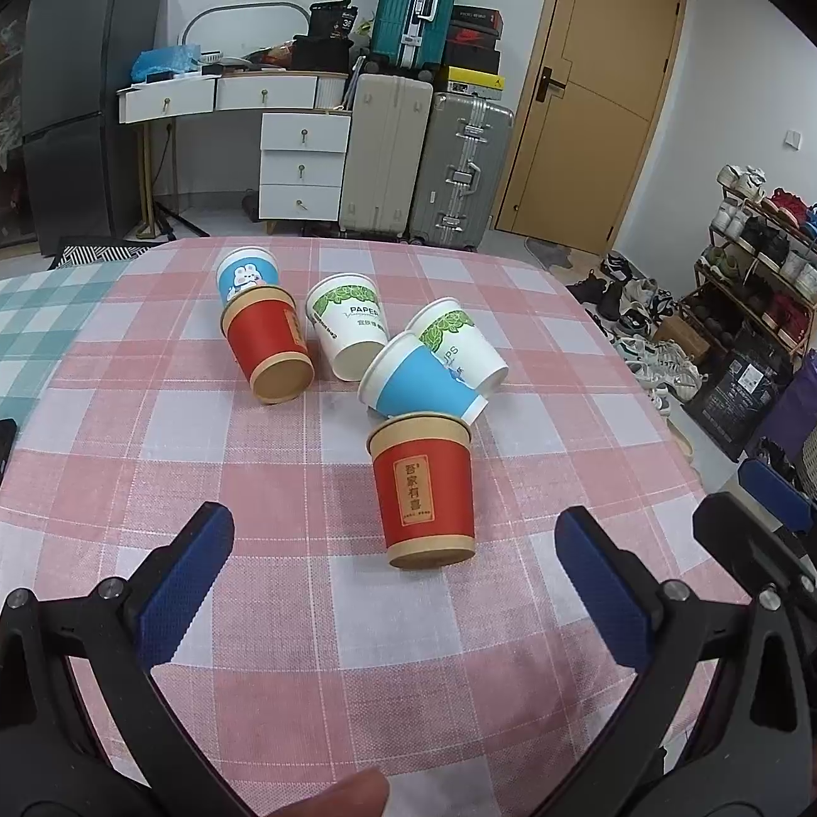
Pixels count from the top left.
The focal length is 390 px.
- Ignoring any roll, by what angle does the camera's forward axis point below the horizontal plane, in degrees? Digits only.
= 45
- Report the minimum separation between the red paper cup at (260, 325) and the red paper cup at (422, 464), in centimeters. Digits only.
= 9
